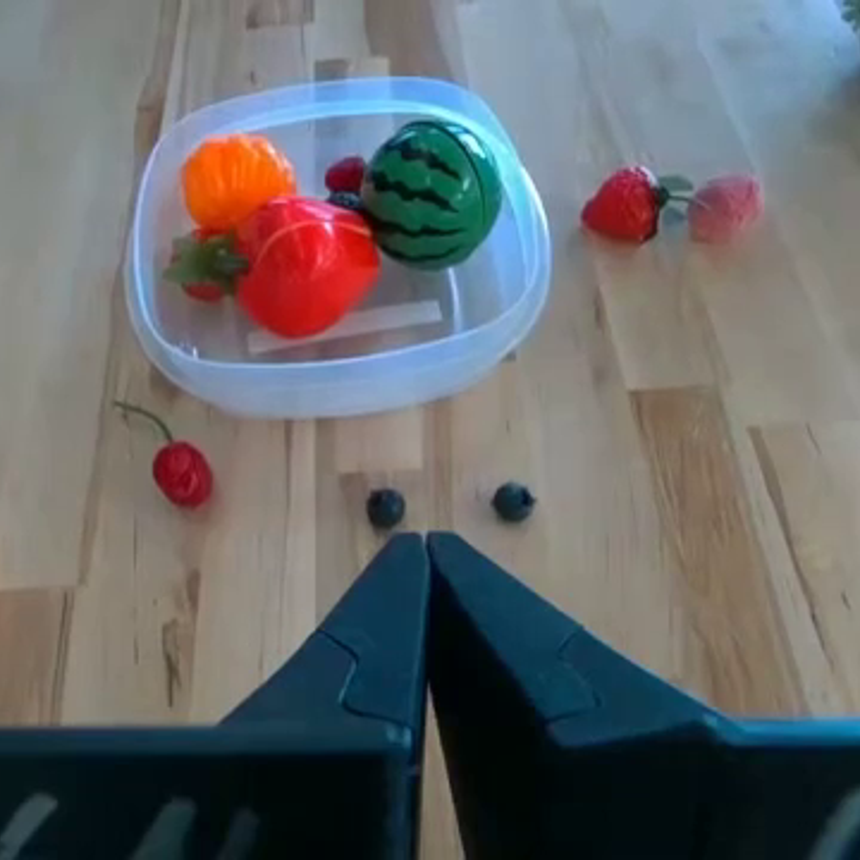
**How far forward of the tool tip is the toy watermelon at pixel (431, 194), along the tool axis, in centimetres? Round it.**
23 centimetres

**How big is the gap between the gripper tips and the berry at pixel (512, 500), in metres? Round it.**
0.19 metres

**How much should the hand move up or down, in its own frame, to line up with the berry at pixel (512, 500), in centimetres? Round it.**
down: 7 centimetres

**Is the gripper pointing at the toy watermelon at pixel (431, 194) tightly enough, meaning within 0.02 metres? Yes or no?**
no

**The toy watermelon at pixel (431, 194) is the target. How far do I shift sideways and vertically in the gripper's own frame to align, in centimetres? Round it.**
right: 2 centimetres / up: 4 centimetres

